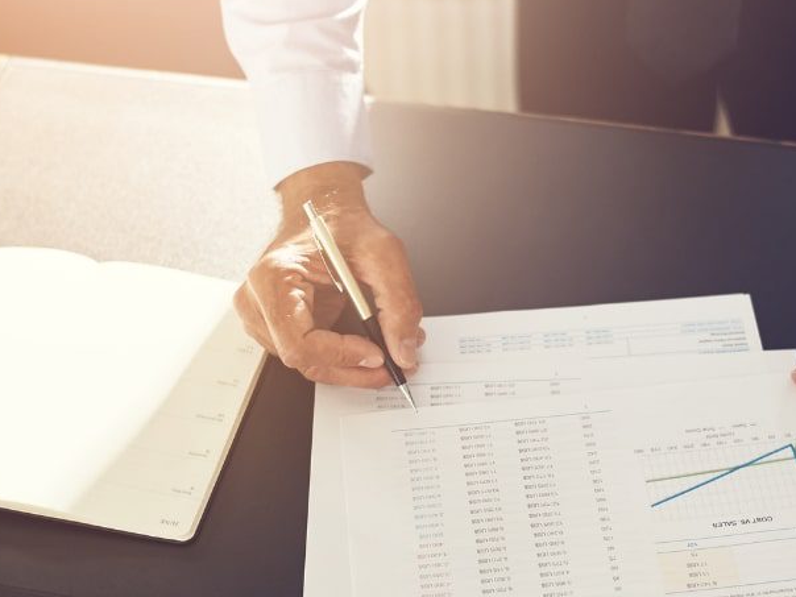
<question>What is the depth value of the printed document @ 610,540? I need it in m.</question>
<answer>1.11 m</answer>
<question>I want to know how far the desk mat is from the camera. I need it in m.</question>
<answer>1.32 m</answer>
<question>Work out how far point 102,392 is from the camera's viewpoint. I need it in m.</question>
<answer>1.21 m</answer>
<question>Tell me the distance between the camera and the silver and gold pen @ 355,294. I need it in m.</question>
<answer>1.20 m</answer>
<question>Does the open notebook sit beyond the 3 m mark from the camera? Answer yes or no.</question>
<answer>No</answer>
